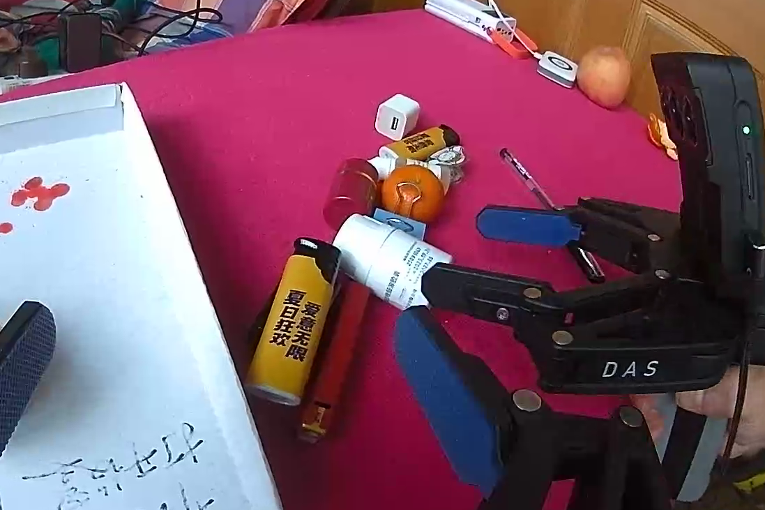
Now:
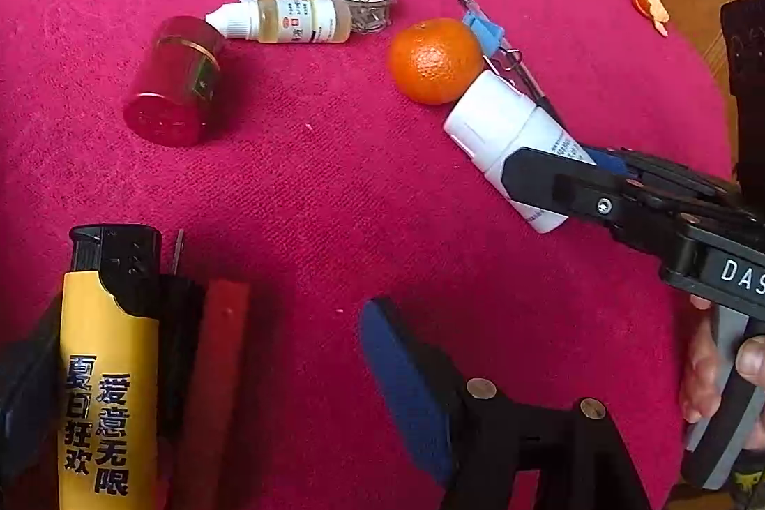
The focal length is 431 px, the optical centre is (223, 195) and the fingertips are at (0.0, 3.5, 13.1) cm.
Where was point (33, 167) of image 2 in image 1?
[259, 239]
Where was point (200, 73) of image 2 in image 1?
[370, 191]
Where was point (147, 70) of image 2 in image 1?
[341, 186]
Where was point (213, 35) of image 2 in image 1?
[373, 171]
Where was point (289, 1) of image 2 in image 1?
[412, 156]
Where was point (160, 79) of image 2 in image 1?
[349, 191]
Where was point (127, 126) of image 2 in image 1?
[323, 218]
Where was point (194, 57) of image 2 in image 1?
[366, 182]
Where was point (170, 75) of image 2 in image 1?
[354, 189]
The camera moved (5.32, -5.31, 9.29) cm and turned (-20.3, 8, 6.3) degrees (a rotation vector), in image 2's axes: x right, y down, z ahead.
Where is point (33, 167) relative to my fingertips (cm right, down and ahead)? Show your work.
In image 1: (259, 239)
Lens distortion: too large to triangulate
Depth by eye ≈ 14.6 cm
Right of the camera ≈ -6.9 cm
Down from the camera ≈ -1.0 cm
Offset = (right, down, depth) - fingertips = (-6.9, -1.0, 14.6) - (0.0, 3.5, 13.1) = (-6.9, -4.5, 1.5) cm
Is that point where the fingertips would close? no
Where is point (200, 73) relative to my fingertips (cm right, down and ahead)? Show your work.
In image 1: (370, 191)
Lens distortion: too large to triangulate
Depth by eye ≈ 13.8 cm
Right of the camera = (x - centre x) * depth / focal length = (200 - 223) * 13.8 / 431 = -0.7 cm
Down from the camera = (y - centre y) * depth / focal length = (73 - 195) * 13.8 / 431 = -3.9 cm
Offset = (right, down, depth) - fingertips = (-0.7, -3.9, 13.8) - (0.0, 3.5, 13.1) = (-0.7, -7.4, 0.7) cm
Is that point where the fingertips would close? no
